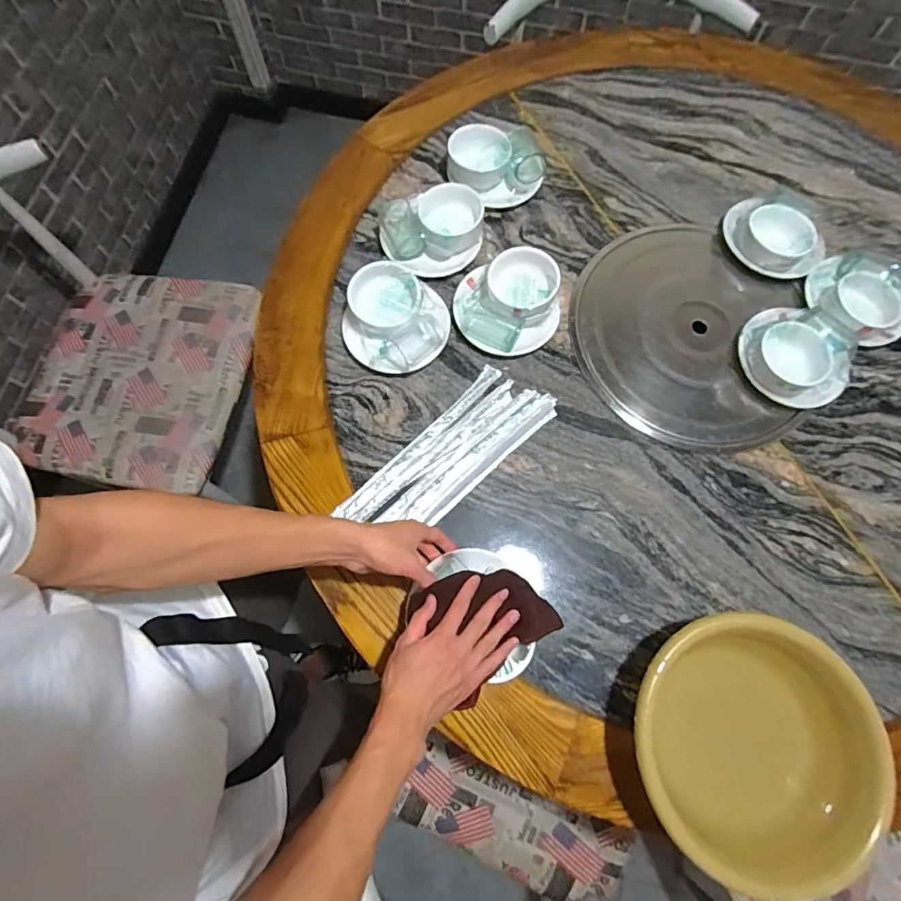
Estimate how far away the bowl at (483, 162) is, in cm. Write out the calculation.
Edges: (479, 123), (479, 193)
Real span ≈ 10.9 cm
Span in the image = 193 − 123 = 70 px
Focal length ≈ 500 px
Depth = focal length × real span / span in the image = 500 × 10.9 / 70 = 77.9 cm
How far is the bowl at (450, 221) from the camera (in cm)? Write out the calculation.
Edges: (448, 182), (448, 259)
Real span ≈ 11.5 cm
Span in the image = 259 − 182 = 77 px
Depth = focal length × real span / span in the image = 500 × 11.5 / 77 = 74.7 cm
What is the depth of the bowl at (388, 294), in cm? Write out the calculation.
Edges: (384, 260), (384, 337)
Real span ≈ 10.9 cm
Span in the image = 337 − 260 = 77 px
Depth = focal length × real span / span in the image = 500 × 10.9 / 77 = 70.8 cm
